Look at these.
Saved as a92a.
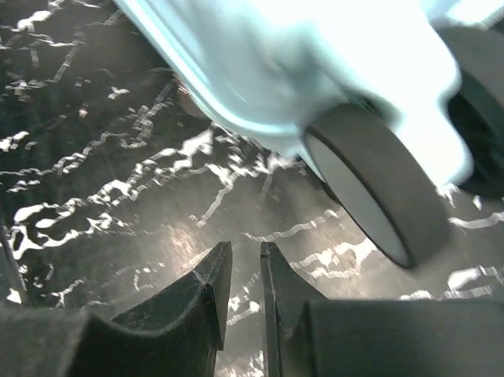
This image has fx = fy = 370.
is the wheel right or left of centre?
right

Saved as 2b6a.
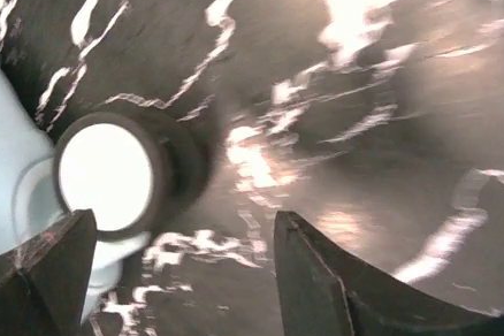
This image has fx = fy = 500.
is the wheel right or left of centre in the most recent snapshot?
left

